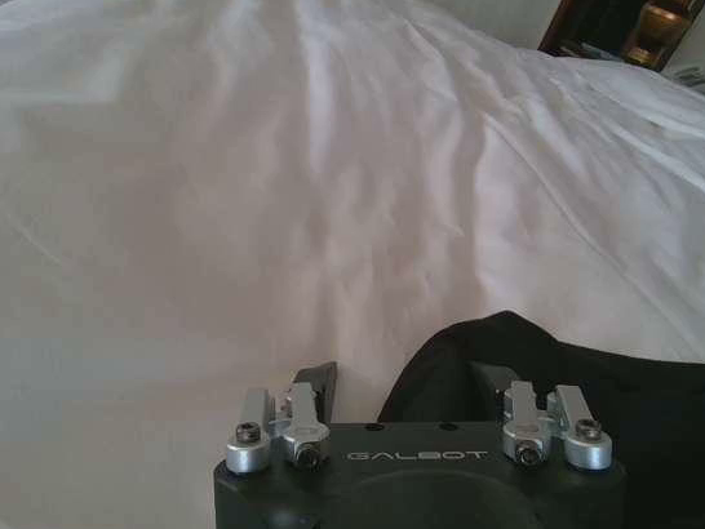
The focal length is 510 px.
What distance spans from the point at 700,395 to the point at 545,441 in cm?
18.6

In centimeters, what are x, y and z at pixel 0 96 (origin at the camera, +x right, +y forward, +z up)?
(-17.4, 25.8, 8.4)

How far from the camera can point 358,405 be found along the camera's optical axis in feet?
0.682

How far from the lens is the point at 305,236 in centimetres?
29.6

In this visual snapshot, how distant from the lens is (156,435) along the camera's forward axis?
16.0 cm

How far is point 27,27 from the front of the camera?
342 millimetres

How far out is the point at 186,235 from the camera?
250 millimetres

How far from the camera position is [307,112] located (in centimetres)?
43.9

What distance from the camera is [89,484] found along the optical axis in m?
0.140

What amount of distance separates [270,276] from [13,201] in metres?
0.109

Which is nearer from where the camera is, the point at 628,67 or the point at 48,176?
the point at 48,176

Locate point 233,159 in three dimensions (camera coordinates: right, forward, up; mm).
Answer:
(-77, 331, 68)

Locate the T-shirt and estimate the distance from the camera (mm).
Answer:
[566,372], 247 mm

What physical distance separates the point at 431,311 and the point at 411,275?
0.031 meters

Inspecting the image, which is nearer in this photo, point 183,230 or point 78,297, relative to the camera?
point 78,297

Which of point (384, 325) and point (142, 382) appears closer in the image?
point (142, 382)

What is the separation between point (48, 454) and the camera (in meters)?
0.140

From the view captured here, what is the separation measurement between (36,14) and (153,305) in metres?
0.299
